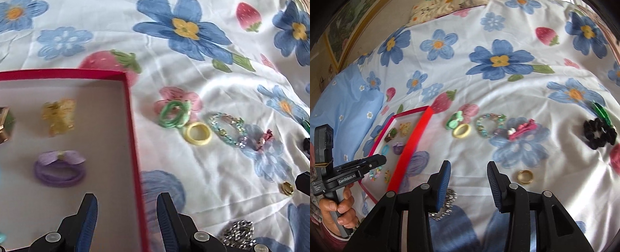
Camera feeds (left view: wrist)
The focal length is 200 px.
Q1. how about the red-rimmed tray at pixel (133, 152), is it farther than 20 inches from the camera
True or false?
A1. false

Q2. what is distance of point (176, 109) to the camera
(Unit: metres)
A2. ~0.289 metres

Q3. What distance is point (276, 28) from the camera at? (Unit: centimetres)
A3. ~61.1 centimetres

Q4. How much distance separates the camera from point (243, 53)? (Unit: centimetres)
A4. ~53.8 centimetres

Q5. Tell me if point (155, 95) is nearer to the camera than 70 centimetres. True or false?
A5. true

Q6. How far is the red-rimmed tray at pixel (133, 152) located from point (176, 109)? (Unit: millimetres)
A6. ~122 millimetres

